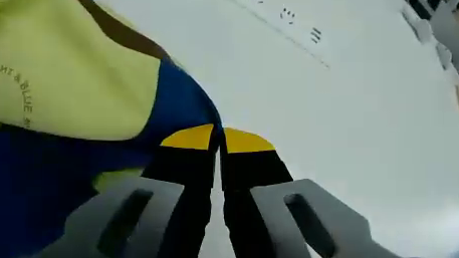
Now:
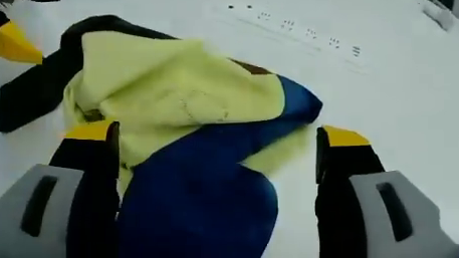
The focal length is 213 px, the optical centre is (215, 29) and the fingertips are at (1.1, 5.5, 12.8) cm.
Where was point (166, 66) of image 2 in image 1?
out of view
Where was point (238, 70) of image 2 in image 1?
[98, 41]
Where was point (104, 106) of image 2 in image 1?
out of view
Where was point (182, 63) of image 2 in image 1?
[24, 16]
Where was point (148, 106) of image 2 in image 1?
out of view
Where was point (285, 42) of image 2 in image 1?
out of view
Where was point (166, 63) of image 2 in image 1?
out of view
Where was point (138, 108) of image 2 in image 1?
out of view
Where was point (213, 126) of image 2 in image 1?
[15, 127]
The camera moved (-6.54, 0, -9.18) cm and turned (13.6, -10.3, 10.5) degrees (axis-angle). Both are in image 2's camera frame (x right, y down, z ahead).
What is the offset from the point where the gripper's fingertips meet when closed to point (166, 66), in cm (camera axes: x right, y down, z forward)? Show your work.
In image 1: out of view, so can't triangulate
Depth: about 18.9 cm
Right of the camera: about -4.5 cm
Down from the camera: about 3.4 cm
Offset = (right, down, depth) - fingertips = (-4.5, 3.4, 18.9) - (1.1, 5.5, 12.8) = (-5.6, -2.1, 6.1) cm
Between the fingers? no
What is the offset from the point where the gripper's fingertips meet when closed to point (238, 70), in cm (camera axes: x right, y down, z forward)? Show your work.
In image 1: (98, 41)
Lens distortion: too large to triangulate
Depth: about 19.4 cm
Right of the camera = (x - centre x) * depth / focal length = (238 - 215) * 19.4 / 213 = 2.1 cm
Down from the camera = (y - centre y) * depth / focal length = (70 - 29) * 19.4 / 213 = 3.7 cm
Offset = (right, down, depth) - fingertips = (2.1, 3.7, 19.4) - (1.1, 5.5, 12.8) = (1.0, -1.8, 6.6) cm
Between the fingers? no
